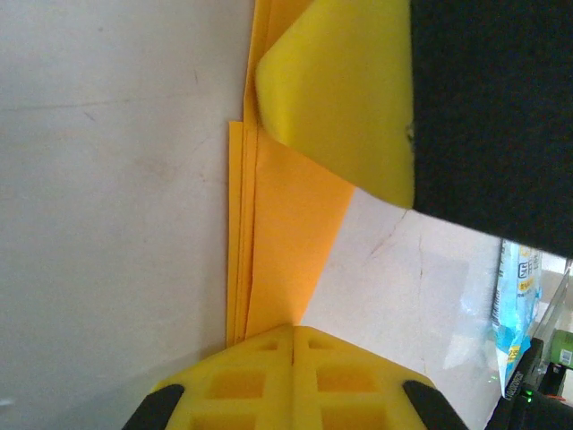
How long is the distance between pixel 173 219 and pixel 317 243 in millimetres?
42

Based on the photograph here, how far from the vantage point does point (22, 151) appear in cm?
5.0

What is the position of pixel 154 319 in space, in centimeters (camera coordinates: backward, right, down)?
(-6.8, -2.6, 2.0)

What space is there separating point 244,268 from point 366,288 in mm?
56

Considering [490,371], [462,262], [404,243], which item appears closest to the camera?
[404,243]

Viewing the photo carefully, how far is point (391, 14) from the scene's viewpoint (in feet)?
0.141

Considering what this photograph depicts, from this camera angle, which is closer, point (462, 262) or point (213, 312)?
point (213, 312)

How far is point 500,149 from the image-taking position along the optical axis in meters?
0.041

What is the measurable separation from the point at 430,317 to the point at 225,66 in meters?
0.148

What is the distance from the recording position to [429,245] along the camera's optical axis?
0.151 metres

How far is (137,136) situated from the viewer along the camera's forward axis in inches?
2.38

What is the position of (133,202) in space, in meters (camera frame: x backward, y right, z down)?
(-0.062, -0.027, -0.002)

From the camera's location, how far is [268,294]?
0.087 metres

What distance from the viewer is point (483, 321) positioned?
0.763ft

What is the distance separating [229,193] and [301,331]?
1.51 inches

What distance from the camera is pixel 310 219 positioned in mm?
93

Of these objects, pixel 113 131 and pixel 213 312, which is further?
pixel 213 312

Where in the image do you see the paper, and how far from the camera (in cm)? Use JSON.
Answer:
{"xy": [286, 233], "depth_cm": 8.8}
